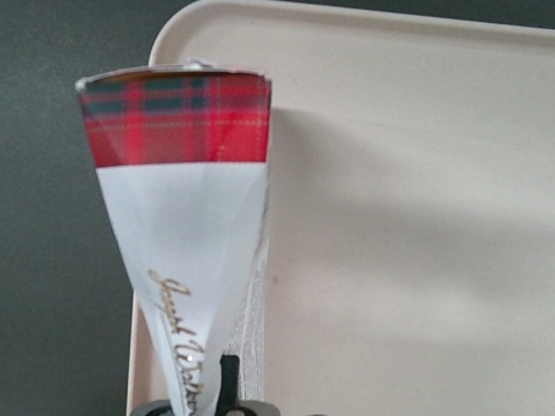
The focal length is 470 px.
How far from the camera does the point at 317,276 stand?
0.238 metres

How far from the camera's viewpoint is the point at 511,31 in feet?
0.732

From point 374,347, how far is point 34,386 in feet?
0.600

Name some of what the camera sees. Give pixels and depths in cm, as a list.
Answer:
- cream tray (448,243): 23.8 cm
- red cookie box (181,219): 11.2 cm

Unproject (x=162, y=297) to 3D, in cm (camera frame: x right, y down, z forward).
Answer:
(-2.8, 2.2, 11.2)

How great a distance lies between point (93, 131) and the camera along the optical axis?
0.112 meters

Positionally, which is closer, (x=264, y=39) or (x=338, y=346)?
(x=264, y=39)

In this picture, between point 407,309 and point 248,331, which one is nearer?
point 248,331

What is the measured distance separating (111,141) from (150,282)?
3.5 centimetres

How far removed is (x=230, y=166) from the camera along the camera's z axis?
0.371 ft

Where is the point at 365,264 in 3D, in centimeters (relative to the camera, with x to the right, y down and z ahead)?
(4.4, 2.8, 23.8)

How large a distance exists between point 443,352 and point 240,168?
18.2 centimetres

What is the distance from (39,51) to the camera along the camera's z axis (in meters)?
0.220

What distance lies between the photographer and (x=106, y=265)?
0.235 metres

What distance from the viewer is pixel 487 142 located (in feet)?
0.763

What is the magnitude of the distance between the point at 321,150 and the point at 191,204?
0.420ft

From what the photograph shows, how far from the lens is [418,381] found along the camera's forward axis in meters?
0.247
